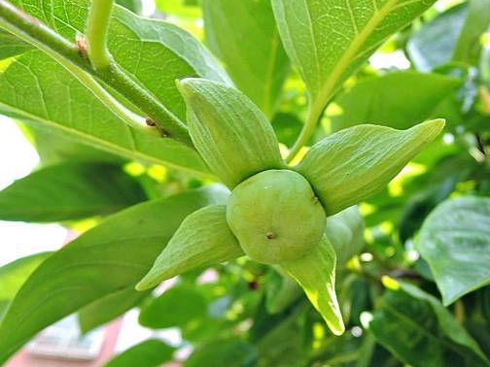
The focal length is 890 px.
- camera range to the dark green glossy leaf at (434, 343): 14.2 inches
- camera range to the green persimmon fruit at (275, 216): 8.7 inches
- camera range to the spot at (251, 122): 8.8 inches
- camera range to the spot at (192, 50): 11.5 inches
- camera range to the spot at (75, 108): 11.8 inches
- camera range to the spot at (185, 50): 11.4 inches
